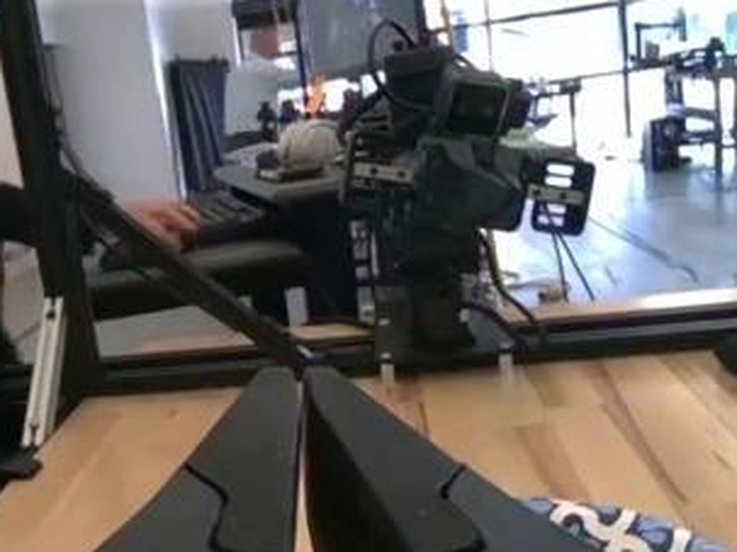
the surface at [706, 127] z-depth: 594.1 centimeters
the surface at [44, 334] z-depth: 72.8 centimeters
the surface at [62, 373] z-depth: 74.9 centimeters
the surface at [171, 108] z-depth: 540.4 centimeters
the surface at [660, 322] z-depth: 81.0 centimeters
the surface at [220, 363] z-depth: 78.6 centimeters
